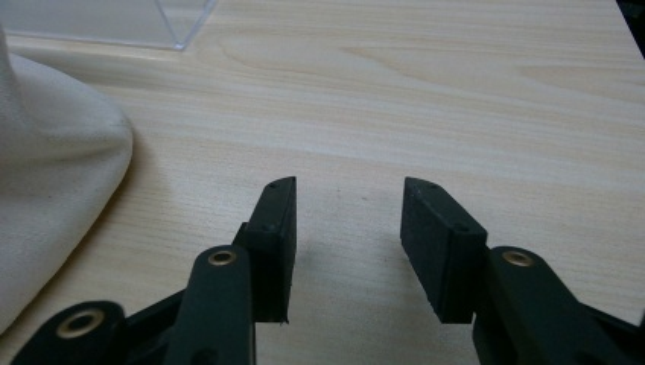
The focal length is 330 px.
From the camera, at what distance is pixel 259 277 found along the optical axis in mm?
68

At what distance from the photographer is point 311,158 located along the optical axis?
0.135m

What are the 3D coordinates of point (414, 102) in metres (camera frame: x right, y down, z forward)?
(0.041, -0.036, 0.148)

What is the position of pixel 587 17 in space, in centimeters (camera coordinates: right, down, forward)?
(14.1, -8.7, 17.4)

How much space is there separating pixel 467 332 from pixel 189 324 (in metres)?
0.082

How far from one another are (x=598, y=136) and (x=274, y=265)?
14.3cm

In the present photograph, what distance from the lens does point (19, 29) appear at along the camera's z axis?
19.6cm

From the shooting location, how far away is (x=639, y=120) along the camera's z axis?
136 millimetres

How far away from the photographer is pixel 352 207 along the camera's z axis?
0.122 m

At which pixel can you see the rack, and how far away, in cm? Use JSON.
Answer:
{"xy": [143, 23], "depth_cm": 18.4}

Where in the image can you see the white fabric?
(52, 166)

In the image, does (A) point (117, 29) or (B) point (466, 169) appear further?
(A) point (117, 29)

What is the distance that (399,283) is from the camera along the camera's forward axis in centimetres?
10.6

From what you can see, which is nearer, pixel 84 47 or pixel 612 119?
pixel 612 119

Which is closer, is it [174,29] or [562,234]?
[562,234]

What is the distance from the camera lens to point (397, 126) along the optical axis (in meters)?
0.141

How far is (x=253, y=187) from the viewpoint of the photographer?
0.422 ft

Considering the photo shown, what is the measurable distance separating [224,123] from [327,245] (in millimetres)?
74
